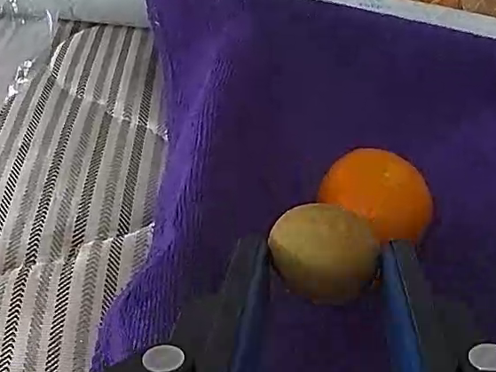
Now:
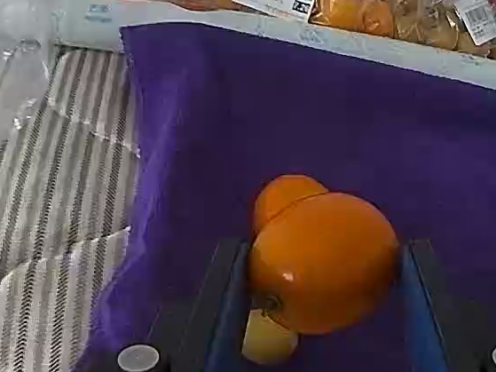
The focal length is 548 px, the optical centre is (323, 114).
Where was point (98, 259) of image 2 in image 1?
[110, 264]
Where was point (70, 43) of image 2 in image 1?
[85, 16]
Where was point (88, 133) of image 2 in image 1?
[103, 114]
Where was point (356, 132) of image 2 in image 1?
[431, 110]
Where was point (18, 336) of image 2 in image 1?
out of view
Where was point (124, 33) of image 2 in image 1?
out of view
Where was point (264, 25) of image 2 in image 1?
out of view
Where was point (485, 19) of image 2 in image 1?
out of view
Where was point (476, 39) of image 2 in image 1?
out of view
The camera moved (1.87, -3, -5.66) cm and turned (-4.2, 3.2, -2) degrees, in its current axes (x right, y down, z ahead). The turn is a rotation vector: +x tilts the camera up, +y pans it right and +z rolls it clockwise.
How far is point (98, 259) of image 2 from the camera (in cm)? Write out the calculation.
In image 1: (110, 264)
Lens distortion: too large to triangulate
Depth by eye ≈ 22.7 cm
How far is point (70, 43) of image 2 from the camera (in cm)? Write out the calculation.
In image 1: (85, 16)
Lens distortion: too large to triangulate
Depth by eye ≈ 30.6 cm
